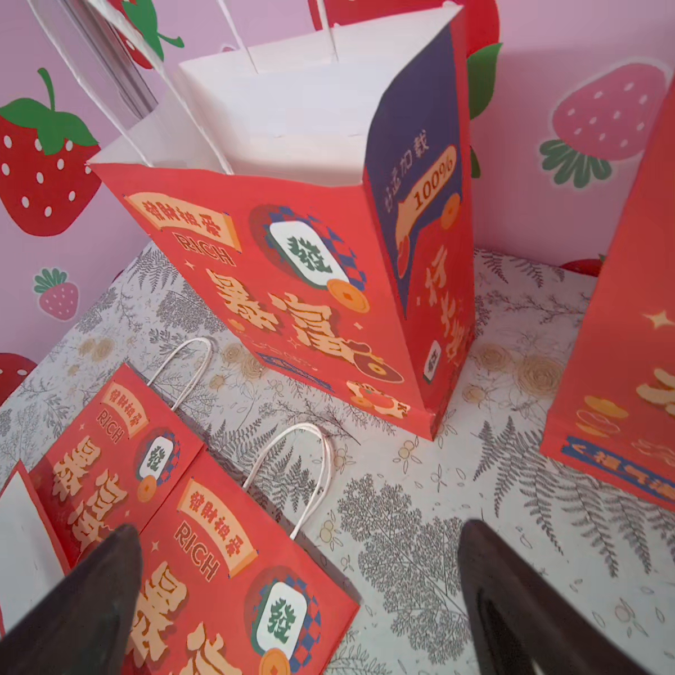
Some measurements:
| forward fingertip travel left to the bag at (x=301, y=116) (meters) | 0.232 |
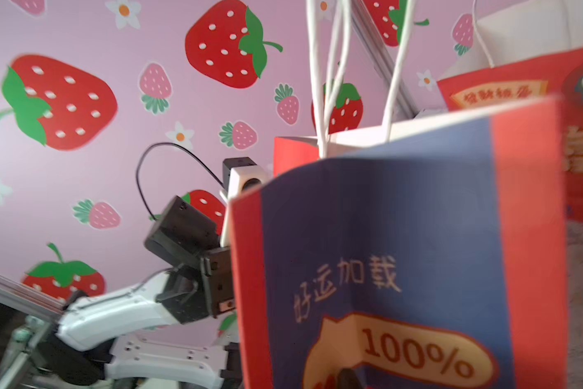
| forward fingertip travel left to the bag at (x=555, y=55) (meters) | 0.245 |
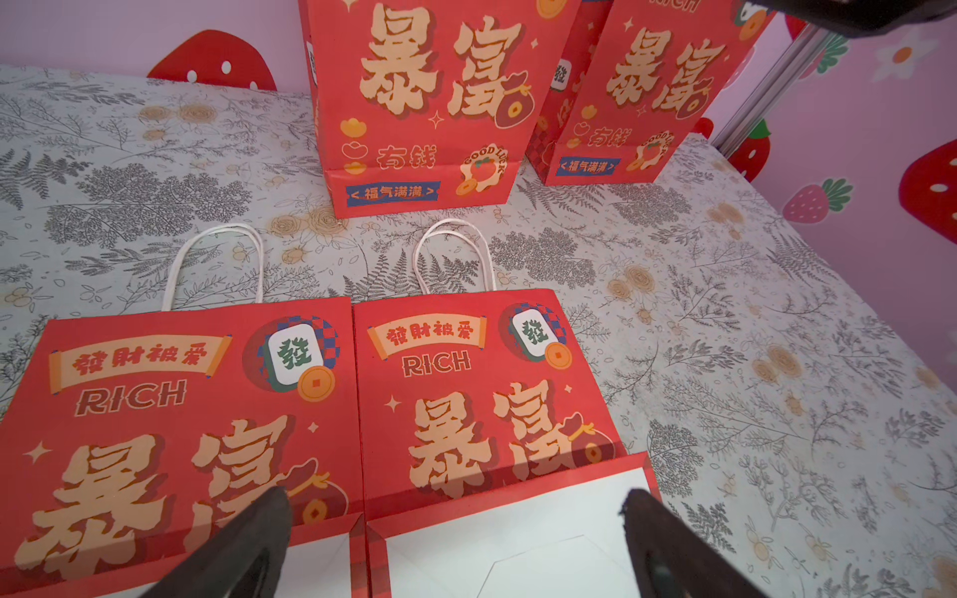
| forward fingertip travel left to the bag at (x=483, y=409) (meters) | 0.146 |
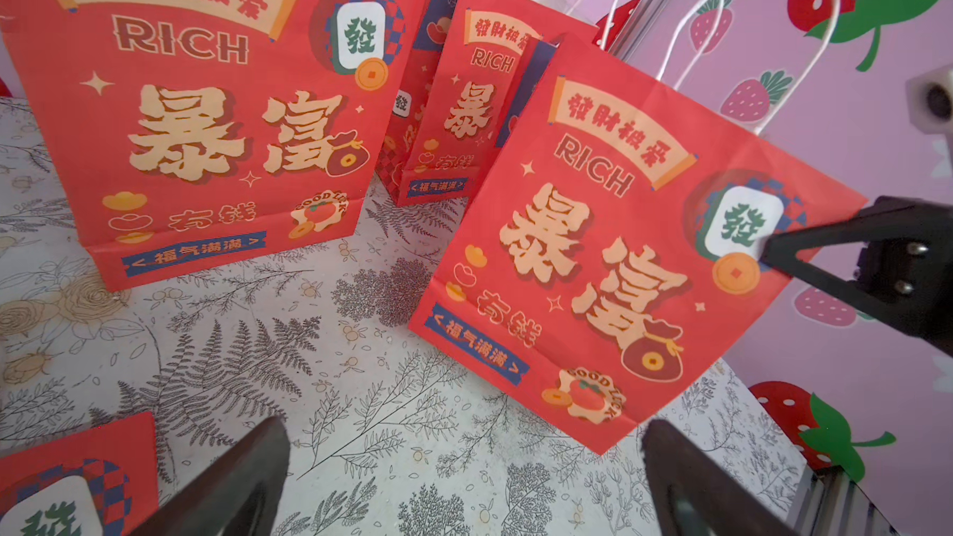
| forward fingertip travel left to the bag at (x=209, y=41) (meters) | 0.159 |
